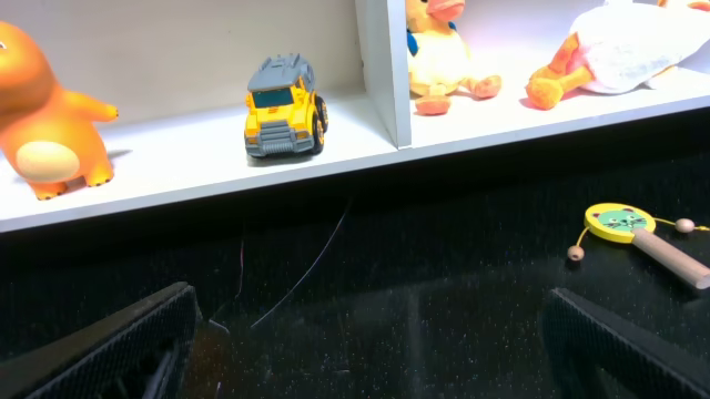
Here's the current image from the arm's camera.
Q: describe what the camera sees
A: A white shelf holds an orange figure, a yellow and grey toy truck and two plush toys, with a small rattle drum lying on the dark glossy surface in front and two gripper fingers at the bottom edge.
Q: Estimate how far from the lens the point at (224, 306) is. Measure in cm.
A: 31 centimetres.
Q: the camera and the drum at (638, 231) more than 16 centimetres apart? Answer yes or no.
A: Yes.
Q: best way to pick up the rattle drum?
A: Grip it by the wooden handle.
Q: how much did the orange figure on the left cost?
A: Can't tell its price from the photo.
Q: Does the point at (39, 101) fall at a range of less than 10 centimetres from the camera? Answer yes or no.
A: No.
